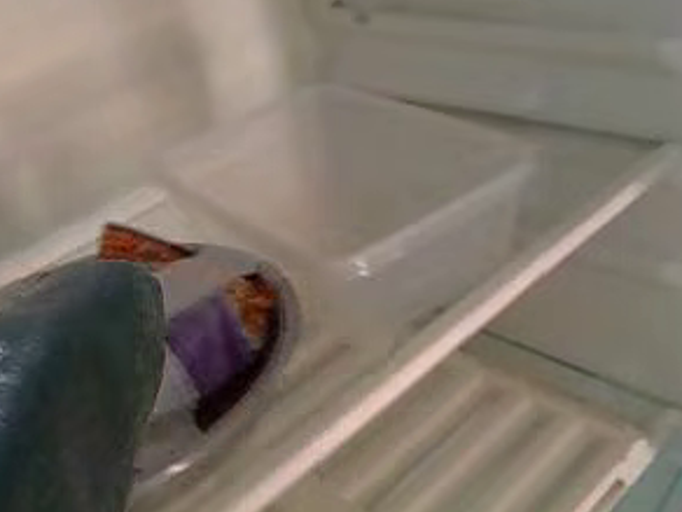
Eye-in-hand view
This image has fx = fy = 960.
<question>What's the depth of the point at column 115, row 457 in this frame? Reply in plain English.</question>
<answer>It's 8.9 centimetres away.</answer>
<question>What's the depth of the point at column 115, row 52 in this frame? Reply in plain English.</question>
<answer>It's 51.3 centimetres away.</answer>
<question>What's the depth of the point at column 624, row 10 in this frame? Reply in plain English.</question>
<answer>It's 43.9 centimetres away.</answer>
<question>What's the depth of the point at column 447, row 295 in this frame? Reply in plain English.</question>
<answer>It's 37.8 centimetres away.</answer>
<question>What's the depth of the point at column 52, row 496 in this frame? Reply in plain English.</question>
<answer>It's 7.2 centimetres away.</answer>
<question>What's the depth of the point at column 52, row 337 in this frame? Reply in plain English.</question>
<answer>It's 7.8 centimetres away.</answer>
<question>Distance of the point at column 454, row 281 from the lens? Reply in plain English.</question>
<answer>I'd say 37.7 centimetres.</answer>
